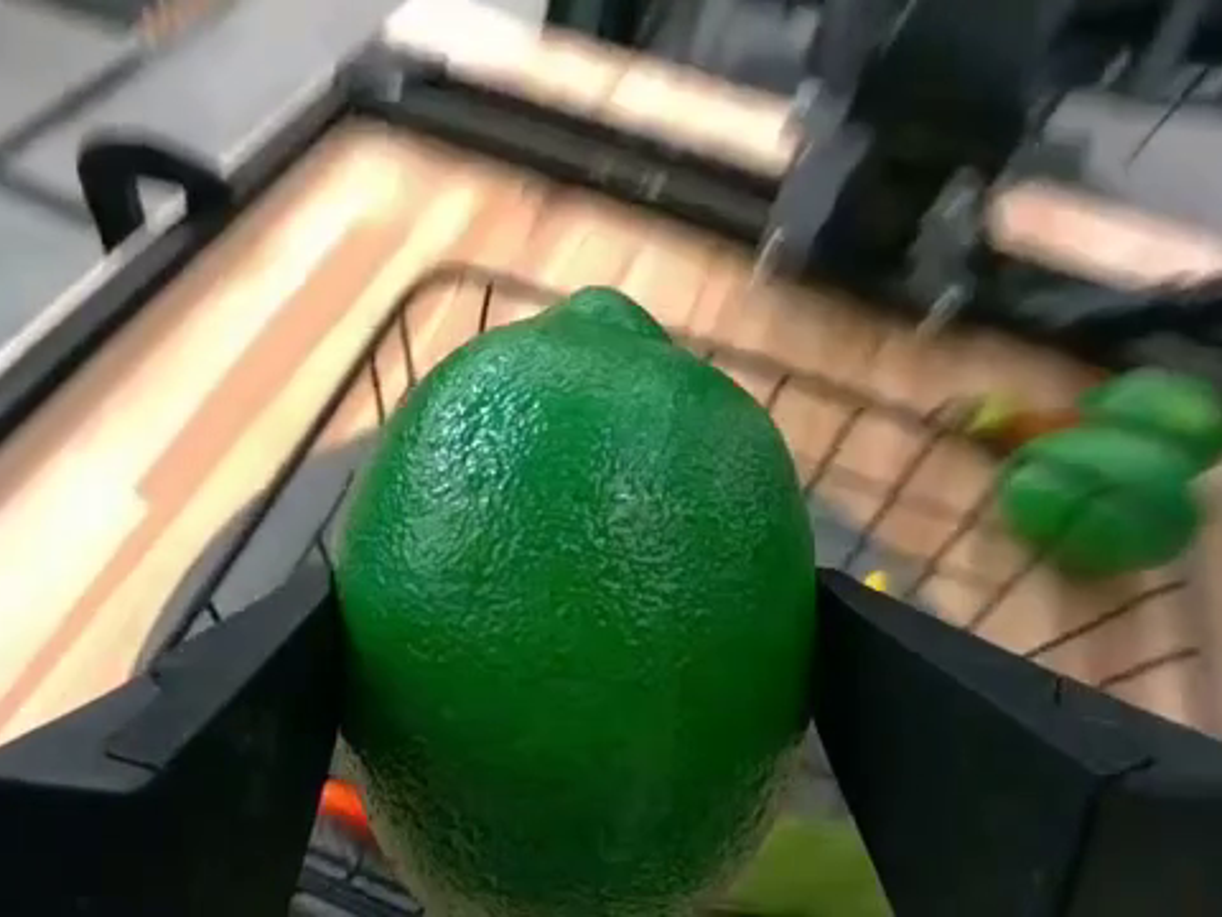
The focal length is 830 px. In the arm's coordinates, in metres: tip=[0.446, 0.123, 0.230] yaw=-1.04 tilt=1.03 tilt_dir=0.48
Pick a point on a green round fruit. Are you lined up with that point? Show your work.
Green round fruit: at (574, 587)
Going straight down, the gripper lands at: (590, 609)
Offset right in the image ≈ -0.007 m
Offset up in the image ≈ -0.011 m, after correcting for the viewing angle (in raw pixels, the point is above the landing spot)
Image right, in the arm's axes = (cos(yaw), sin(yaw)) = (cos(-1.04), sin(-1.04)) = (0.506, -0.862)
Image up, in the arm's axes = (-sin(yaw), cos(yaw)) = (0.862, 0.506)
Move = offset right × image right + offset up × image up = -0.007 × (0.506, -0.862) + (-0.011) × (0.862, 0.506) = (-0.013, 0.000) m
New position = tip + move = (0.446, 0.123) + (-0.013, 0.000) = (0.433, 0.123) m
Length of the move = √((-0.013)² + 0.000²) = 0.013 m
Lined up (within 0.02 m)? 0.013 < 0.02, so yes
